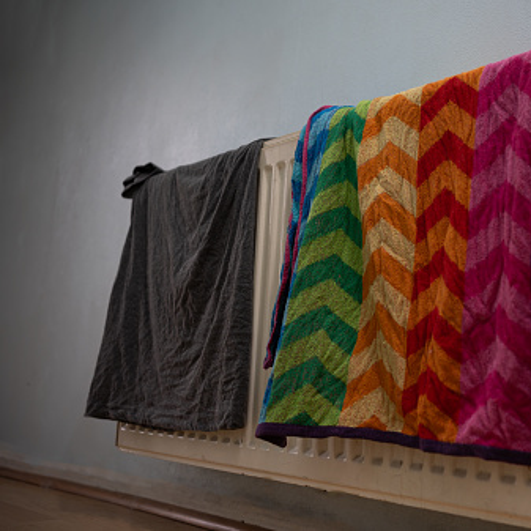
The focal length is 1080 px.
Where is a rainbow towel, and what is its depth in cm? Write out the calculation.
Location: (443, 263)
Edges: (380, 440), (525, 52)
Span in the image = sqrt((525 - 380)^2 + (440 - 52)^2) = 414 px
True span ≈ 58.6 cm
Distance = focal length * true span / span in the image = 1080 * 58.6 / 414 = 152.9 cm
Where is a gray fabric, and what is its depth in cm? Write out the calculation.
Location: (181, 300)
Edges: (156, 426), (213, 158)
Span in the image = sqrt((213 - 156)^2 + (426 - 158)^2) = 274 px
True span ≈ 49.3 cm
Distance = focal length * true span / span in the image = 1080 * 49.3 / 274 = 194.3 cm
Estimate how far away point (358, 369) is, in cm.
158.5
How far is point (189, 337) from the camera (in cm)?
192.1
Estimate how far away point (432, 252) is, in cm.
155.0
